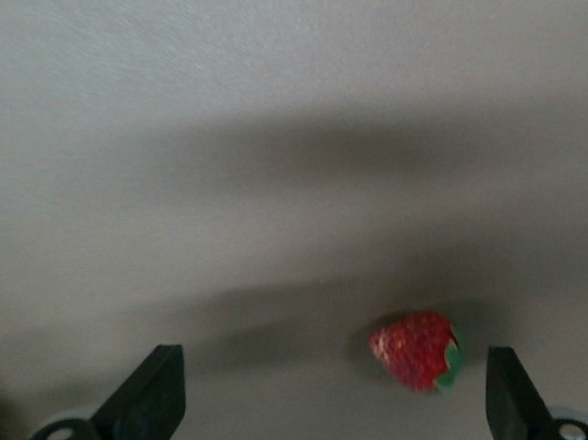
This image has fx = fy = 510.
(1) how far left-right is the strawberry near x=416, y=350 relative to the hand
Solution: The left-right offset of the strawberry near x=416, y=350 with respect to the end effector is 2.9 cm to the right.
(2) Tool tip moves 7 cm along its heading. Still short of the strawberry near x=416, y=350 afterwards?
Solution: nope
